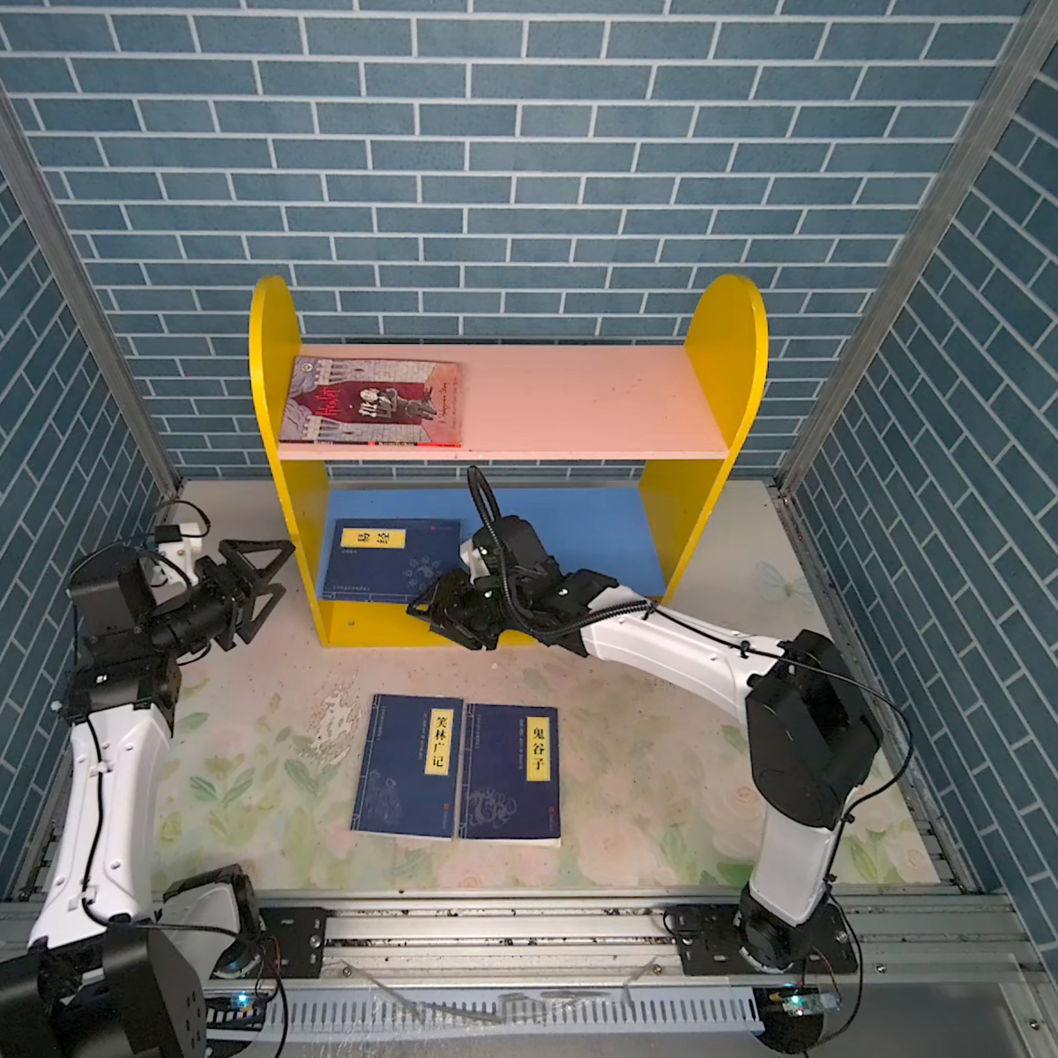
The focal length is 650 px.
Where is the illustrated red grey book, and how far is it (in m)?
(377, 403), 0.741 m
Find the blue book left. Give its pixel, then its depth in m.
(409, 764), 0.872 m
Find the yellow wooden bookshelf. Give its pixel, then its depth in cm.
(373, 448), 70.1 cm
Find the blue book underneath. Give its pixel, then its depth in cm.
(510, 793), 85.6 cm
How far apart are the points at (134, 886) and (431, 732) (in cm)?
50.7
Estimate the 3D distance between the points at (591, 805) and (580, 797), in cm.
1.6
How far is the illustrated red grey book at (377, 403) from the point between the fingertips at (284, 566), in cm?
21.8
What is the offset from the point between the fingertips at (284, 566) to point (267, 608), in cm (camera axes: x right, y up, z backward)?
-2.0, -5.0, -0.2
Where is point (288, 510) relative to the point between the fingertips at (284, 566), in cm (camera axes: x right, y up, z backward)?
0.2, 6.5, -1.2
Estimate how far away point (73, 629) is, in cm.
58.4
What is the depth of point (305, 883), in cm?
79.7
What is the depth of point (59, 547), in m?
0.936
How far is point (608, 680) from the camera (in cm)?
98.5
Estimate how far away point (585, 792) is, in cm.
87.2
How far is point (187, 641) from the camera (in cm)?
64.7
